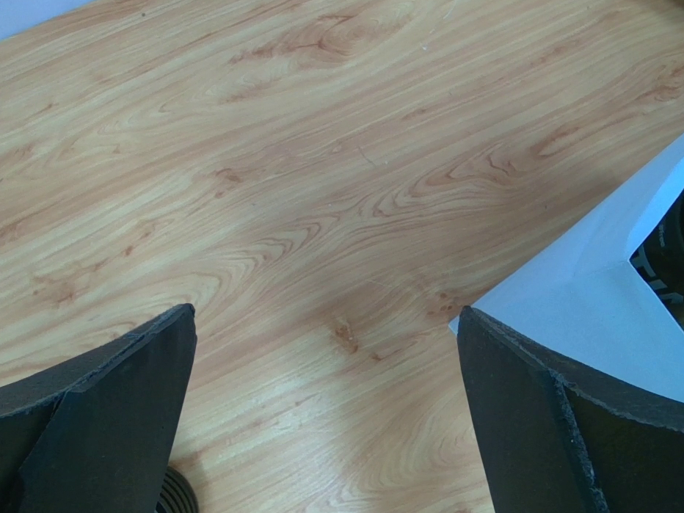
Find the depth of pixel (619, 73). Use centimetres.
About 45.6 centimetres.
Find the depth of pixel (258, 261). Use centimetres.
About 42.4 centimetres.
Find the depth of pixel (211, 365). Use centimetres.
About 40.6 centimetres.
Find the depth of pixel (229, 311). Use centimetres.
About 41.5 centimetres.
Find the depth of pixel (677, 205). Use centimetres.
About 31.8 centimetres.
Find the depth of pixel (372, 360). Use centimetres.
About 40.5 centimetres.
